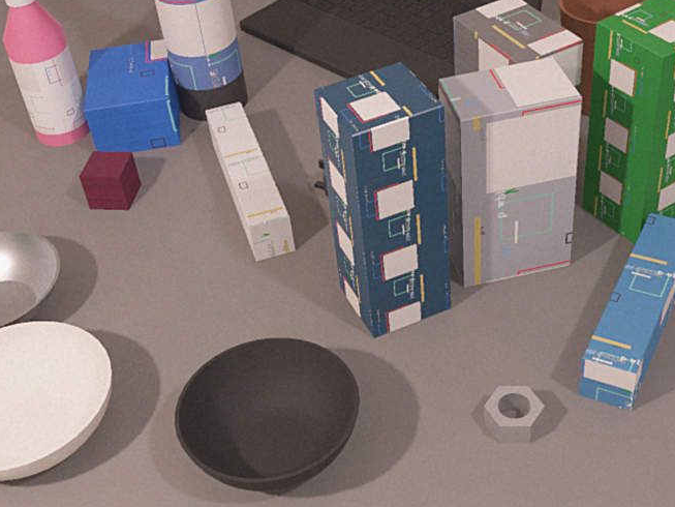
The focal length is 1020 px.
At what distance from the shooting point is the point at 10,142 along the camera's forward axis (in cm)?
113.0

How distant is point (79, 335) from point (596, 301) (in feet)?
1.409

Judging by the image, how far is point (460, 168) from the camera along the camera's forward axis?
806mm

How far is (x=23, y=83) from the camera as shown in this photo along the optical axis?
3.509 feet

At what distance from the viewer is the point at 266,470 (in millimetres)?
758

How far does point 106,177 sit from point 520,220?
15.87 inches

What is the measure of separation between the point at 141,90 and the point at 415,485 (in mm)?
539

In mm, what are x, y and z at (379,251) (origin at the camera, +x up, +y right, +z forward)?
(1, 33, 796)

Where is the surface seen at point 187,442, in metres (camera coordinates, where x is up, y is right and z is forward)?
(-0.136, -0.108, 0.741)

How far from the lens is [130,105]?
3.458ft

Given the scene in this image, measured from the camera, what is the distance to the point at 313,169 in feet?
3.407

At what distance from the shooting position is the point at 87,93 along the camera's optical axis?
3.528 feet

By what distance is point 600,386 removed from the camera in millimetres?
768

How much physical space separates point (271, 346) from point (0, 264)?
0.309m

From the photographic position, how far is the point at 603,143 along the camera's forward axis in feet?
2.901

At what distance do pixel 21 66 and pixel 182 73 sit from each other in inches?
6.40

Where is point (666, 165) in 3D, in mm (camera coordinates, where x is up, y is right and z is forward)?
(74, 276, 858)

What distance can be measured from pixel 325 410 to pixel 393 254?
0.132 m
